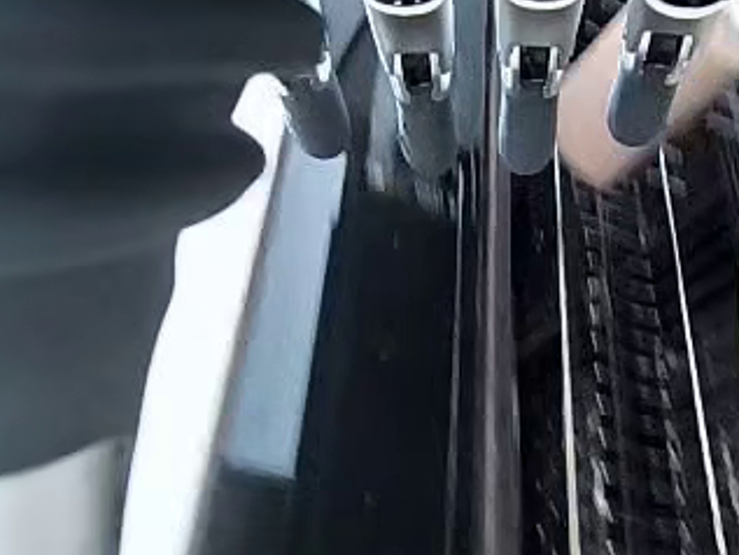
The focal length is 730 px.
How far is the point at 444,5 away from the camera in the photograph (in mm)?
131

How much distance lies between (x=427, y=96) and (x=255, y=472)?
14.2cm

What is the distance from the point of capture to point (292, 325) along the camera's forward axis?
0.274 m

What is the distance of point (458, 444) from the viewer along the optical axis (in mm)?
302

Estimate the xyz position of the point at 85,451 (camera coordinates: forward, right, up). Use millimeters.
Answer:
(64, -23, -14)

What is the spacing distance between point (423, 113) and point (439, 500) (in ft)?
0.584

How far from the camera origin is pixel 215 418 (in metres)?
0.232

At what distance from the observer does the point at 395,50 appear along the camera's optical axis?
0.478 feet

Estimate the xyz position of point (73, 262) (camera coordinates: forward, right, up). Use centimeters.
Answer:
(5.7, -2.1, 0.1)

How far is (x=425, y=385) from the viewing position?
0.307 m

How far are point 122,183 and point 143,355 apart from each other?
17mm

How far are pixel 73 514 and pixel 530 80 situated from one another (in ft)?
0.383

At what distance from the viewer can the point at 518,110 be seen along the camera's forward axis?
0.156m

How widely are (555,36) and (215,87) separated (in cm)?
9.0

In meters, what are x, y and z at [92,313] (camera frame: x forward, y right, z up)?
(0.060, -0.021, -0.003)

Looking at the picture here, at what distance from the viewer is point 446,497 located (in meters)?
0.292

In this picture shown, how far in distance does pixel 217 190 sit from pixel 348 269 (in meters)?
0.243

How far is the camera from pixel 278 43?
0.212ft
